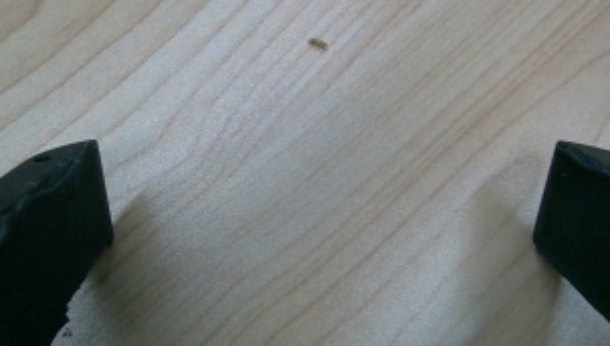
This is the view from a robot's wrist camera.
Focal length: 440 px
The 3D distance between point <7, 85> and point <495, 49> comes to 5.0 in.
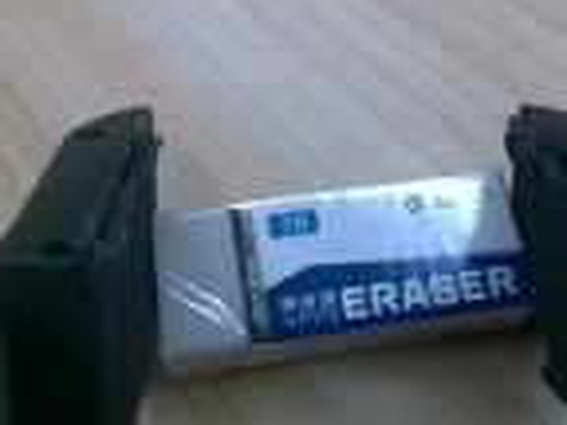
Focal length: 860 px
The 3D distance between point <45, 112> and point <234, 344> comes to 2.1 in.
